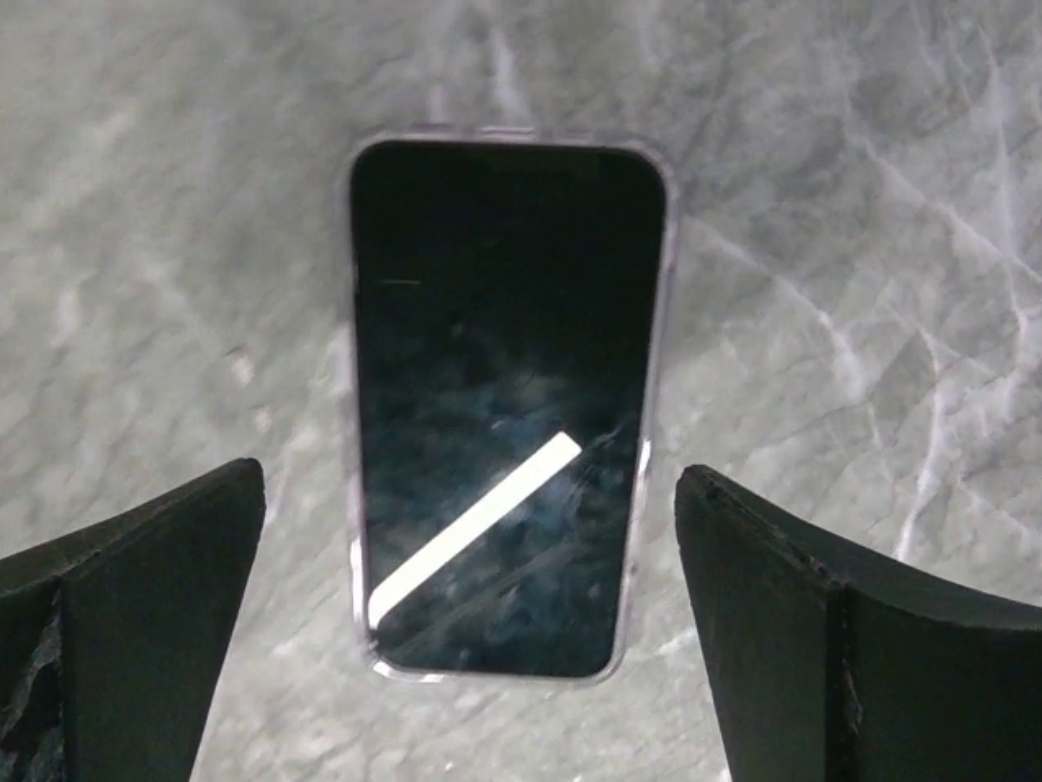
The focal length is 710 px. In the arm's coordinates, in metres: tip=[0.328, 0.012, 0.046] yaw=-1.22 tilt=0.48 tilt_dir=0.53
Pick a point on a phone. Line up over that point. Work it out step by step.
Phone: pixel (511, 226)
Going straight down, the gripper lands at: (487, 410)
Gap right in the picture ~ 0.006 m
Gap up in the picture ~ 0.046 m
Picture right, in the arm's axes = (cos(yaw), sin(yaw)) = (cos(-1.22), sin(-1.22)) = (0.344, -0.939)
Picture up, in the arm's axes = (-sin(yaw), cos(yaw)) = (0.939, 0.344)
Move = gap right * picture right + gap up * picture up = 0.006 * (0.344, -0.939) + 0.046 * (0.939, 0.344) = (0.045, 0.010) m
Goal = tip + move = (0.328, 0.012) + (0.045, 0.010) = (0.373, 0.022) m
Length of the move = sqrt(0.045**2 + 0.010**2) = 0.046 m
Lined up already (within 0.02 m)? 0.046 >= 0.02, so no
